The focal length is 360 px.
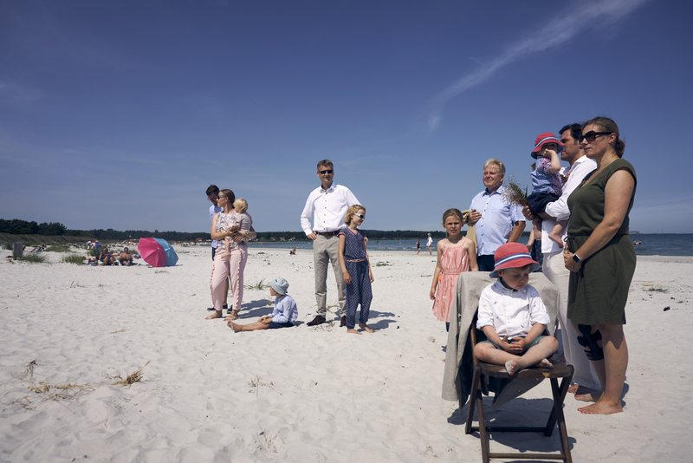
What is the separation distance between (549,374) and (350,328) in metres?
3.70

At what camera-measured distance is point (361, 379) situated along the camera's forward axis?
3822 mm

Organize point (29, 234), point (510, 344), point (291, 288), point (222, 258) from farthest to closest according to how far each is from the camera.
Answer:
point (29, 234) > point (291, 288) > point (222, 258) > point (510, 344)

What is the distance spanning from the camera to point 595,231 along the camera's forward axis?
2.71 metres

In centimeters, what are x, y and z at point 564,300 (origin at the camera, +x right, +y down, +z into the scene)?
(204, 65, 336)

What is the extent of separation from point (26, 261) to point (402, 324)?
17286 mm

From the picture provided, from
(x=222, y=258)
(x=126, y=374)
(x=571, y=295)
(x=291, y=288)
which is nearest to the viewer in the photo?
(x=571, y=295)

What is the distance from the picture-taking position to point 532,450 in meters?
2.51

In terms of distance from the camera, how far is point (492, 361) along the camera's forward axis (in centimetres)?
238

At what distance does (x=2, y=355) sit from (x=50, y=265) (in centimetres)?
1417

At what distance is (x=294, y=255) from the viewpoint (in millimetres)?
33719

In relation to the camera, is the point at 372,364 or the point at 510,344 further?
the point at 372,364

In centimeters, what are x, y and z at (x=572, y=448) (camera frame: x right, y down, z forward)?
(157, 151, 250)

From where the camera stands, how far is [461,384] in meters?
2.65

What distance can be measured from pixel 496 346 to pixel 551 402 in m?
1.40

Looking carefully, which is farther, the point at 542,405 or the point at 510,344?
the point at 542,405

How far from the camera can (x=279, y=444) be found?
255 cm

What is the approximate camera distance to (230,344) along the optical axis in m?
4.97

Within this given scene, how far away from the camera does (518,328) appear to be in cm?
251

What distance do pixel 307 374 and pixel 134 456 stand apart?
74.5 inches

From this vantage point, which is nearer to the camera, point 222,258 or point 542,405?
point 542,405

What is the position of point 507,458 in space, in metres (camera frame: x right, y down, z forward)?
(1.02, 1.43, 2.27)

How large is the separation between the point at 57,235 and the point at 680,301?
182ft
